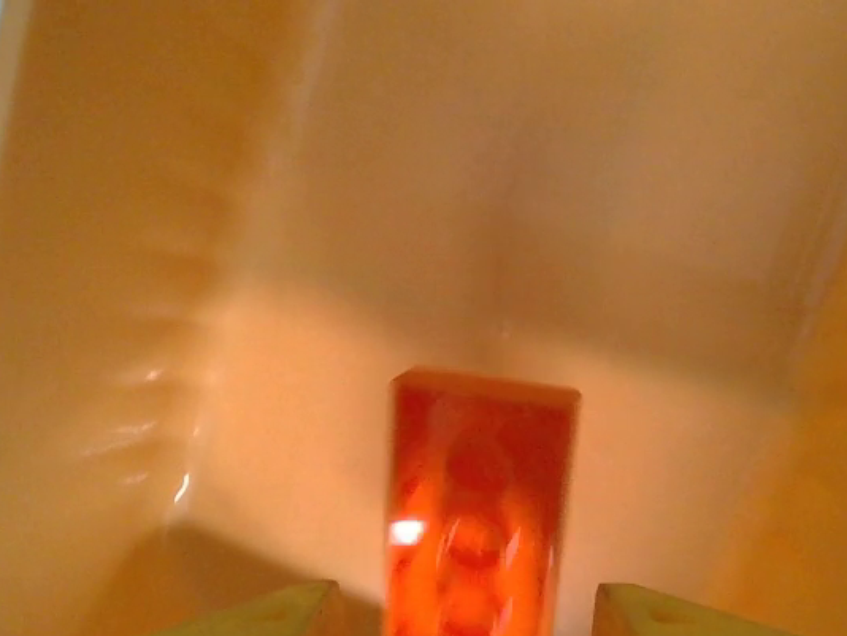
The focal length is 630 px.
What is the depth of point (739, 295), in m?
0.141
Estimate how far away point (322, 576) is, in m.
0.162
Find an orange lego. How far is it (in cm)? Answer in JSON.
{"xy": [481, 444], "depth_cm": 11.6}
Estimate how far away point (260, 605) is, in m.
0.082
